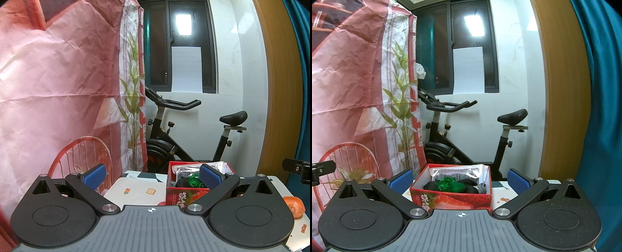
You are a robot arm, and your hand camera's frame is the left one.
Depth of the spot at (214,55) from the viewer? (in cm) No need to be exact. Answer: 126 cm.
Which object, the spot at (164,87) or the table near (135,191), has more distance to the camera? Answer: The spot at (164,87), it's more distant.
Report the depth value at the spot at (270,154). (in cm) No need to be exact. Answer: I'd estimate 70 cm.
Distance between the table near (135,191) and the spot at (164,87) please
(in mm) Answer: Approximately 1158 mm.
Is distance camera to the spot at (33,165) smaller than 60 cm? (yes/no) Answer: yes
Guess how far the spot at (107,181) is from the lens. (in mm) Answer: I'd say 629 mm.
